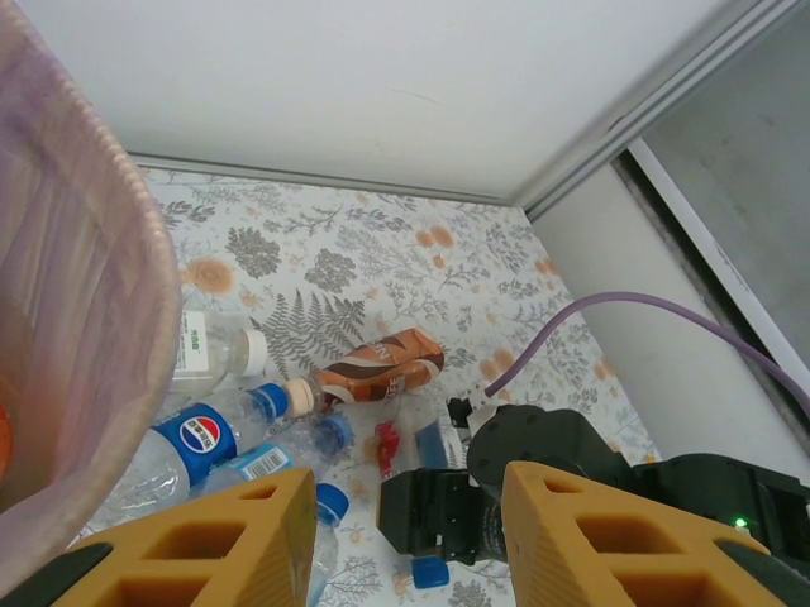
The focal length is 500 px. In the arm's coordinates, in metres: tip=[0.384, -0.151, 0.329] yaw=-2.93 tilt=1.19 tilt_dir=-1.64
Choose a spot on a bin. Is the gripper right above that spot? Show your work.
Bin: at (87, 318)
Where the gripper would land: below the picture
Offset right in the picture ≈ -0.066 m
Offset up in the picture ≈ 0.054 m
Picture right, in the arm's axes = (cos(yaw), sin(yaw)) = (cos(-2.93), sin(-2.93)) = (-0.978, -0.210)
Picture up, in the arm's axes = (-sin(yaw), cos(yaw)) = (0.210, -0.978)
Move = offset right × picture right + offset up × picture up = -0.066 × (-0.978, -0.210) + 0.054 × (0.210, -0.978) = (0.076, -0.039) m
Target = tip + move = (0.384, -0.151) + (0.076, -0.039) = (0.460, -0.190) m
Distance to move = √(0.076² + (-0.039)²) = 0.085 m
Lined up (within 0.02 m)? 0.085 ≥ 0.02, so no
